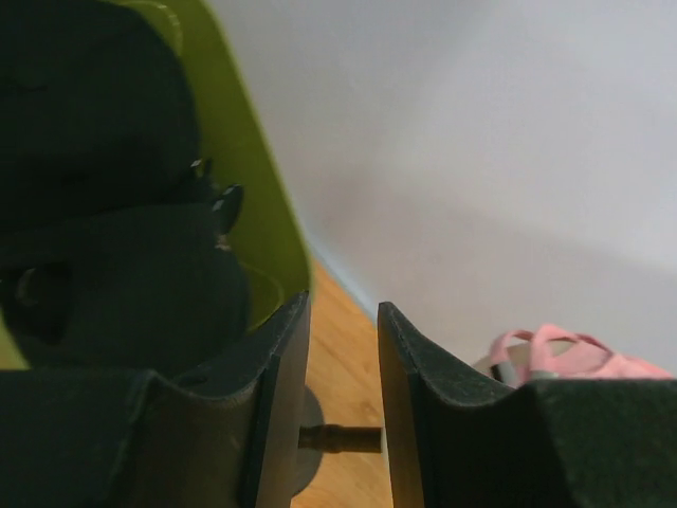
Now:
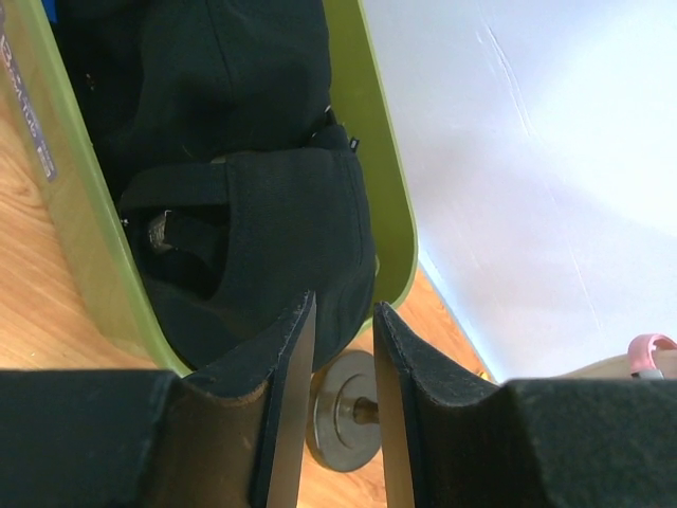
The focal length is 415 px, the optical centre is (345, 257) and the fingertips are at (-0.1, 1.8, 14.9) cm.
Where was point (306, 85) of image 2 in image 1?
[155, 150]
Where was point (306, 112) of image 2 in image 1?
[163, 172]
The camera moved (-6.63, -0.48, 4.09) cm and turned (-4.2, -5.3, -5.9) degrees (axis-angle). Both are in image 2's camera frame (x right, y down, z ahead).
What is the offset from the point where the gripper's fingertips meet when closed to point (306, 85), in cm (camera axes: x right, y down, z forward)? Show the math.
In image 1: (155, 150)
Lens distortion: small
Without the rotation = (155, 150) rotated by (4.2, 5.3, 5.9) degrees = (209, 104)
Disparity in x = 209 − 306 = -97 px
Pixels from centre = 209 − 345 = -136 px
Depth = (focal length × move right − pixels from centre × move ahead) ÷ disparity = (415 × (-6.63) − (-136) × 4.09) ÷ (-97) = (-2751.45 − (-556.24)) ÷ (-97) = -2195.21 ÷ (-97) = 22.6 cm
Right of the camera = (x − centre x) × depth ÷ focal length = (306 − 345) × 22.6 ÷ 415 = -2.1 cm
Down from the camera = (y − centre y) × depth ÷ focal length = (85 − 257) × 22.6 ÷ 415 = -9.4 cm
From the fingertips = (right, down, depth) − fingertips = (-2.1, -9.4, 22.6) − (-0.1, 1.8, 14.9) = (-2.0, -11.2, 7.7) cm
Between the fingers? no
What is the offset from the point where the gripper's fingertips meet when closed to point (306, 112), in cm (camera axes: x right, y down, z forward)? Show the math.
In image 1: (163, 172)
Lens distortion: small
Without the rotation = (163, 172) rotated by (4.2, 5.3, 5.9) degrees = (215, 127)
Disparity in x = 215 − 306 = -91 px
Pixels from centre = 215 − 345 = -130 px
Depth = (focal length × move right − pixels from centre × move ahead) ÷ disparity = (415 × (-6.63) − (-130) × 4.09) ÷ (-91) = (-2751.45 − (-531.7)) ÷ (-91) = -2219.75 ÷ (-91) = 24.4 cm
Right of the camera = (x − centre x) × depth ÷ focal length = (306 − 345) × 24.4 ÷ 415 = -2.3 cm
Down from the camera = (y − centre y) × depth ÷ focal length = (112 − 257) × 24.4 ÷ 415 = -8.5 cm
From the fingertips = (right, down, depth) − fingertips = (-2.3, -8.5, 24.4) − (-0.1, 1.8, 14.9) = (-2.2, -10.3, 9.5) cm
Between the fingers? no
